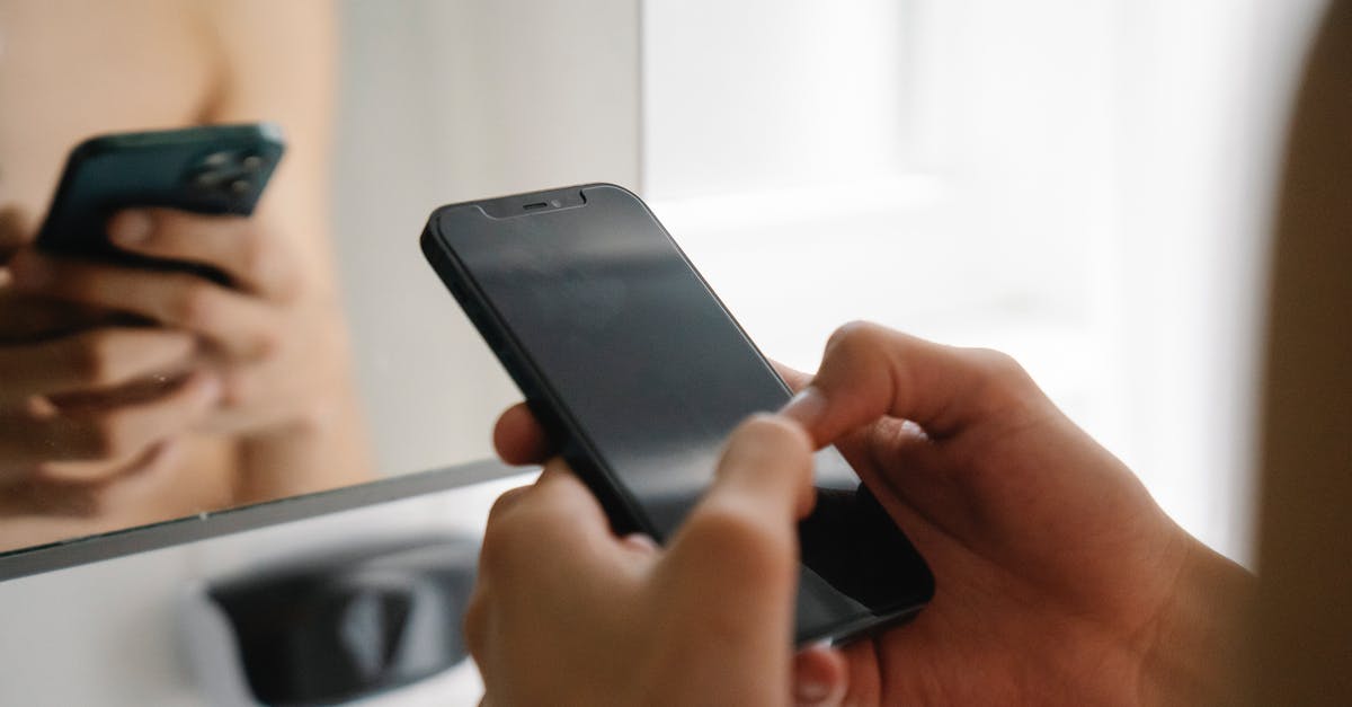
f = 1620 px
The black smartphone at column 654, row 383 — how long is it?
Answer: 14.0 centimeters
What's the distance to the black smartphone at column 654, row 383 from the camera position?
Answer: 37.5 centimeters
